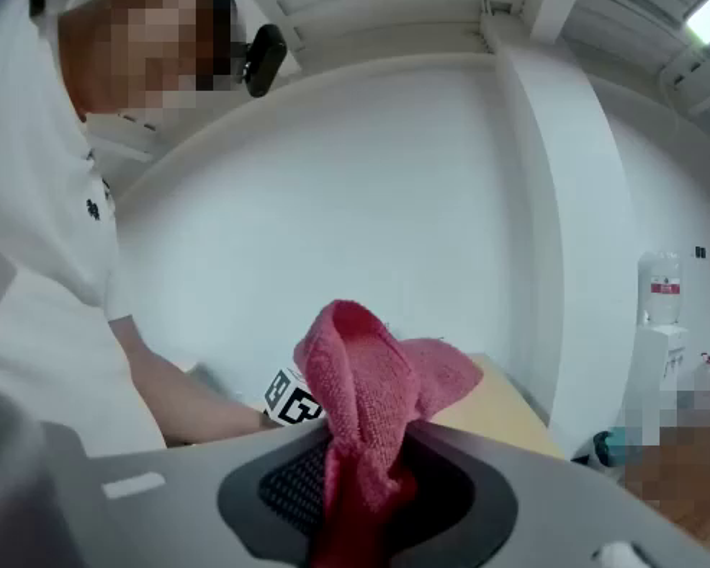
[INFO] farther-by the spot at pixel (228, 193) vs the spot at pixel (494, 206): 44.9 cm
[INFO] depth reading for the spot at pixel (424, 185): 113.9 cm
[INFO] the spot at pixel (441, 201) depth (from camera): 111.6 cm
